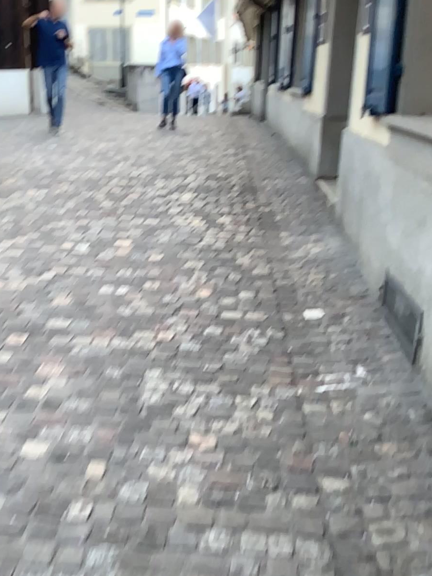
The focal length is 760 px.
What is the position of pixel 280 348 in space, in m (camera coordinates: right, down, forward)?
(0.28, 0.26, 3.35)

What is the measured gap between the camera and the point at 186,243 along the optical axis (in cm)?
482

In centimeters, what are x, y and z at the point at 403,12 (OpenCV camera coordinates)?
(87, -129, 363)

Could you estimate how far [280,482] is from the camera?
2.40 meters

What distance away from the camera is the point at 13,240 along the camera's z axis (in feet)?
15.6

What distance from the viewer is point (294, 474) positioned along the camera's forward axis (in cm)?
244

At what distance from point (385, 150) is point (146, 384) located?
1.70m

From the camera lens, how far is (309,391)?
2.97 meters

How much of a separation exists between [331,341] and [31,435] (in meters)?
1.43

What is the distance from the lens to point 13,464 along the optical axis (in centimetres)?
242

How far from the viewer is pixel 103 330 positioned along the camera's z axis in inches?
136

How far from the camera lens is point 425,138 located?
3261 mm

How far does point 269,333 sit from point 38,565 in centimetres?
175

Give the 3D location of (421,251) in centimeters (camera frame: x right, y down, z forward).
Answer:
(80, -14, 302)

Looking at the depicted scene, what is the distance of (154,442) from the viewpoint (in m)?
2.59
